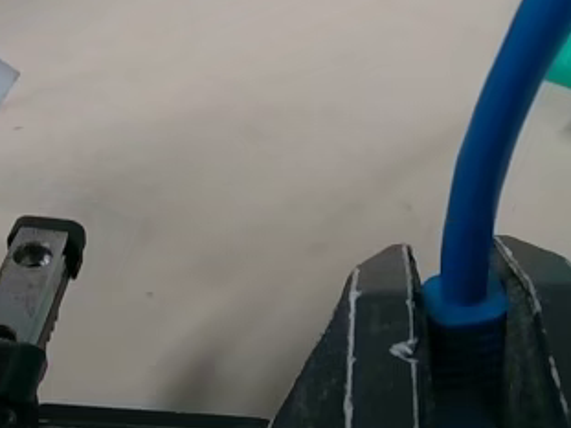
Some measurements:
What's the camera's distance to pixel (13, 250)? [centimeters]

Pixel (13, 250) sits about 13.8 centimeters away.

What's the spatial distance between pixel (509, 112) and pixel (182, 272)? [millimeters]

Estimated: 128 millimeters.

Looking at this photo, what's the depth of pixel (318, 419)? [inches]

It's 2.5 inches away.

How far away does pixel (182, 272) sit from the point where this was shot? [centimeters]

Its depth is about 18.3 centimeters.

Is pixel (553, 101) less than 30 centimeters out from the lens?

yes

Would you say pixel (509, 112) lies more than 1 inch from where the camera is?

yes

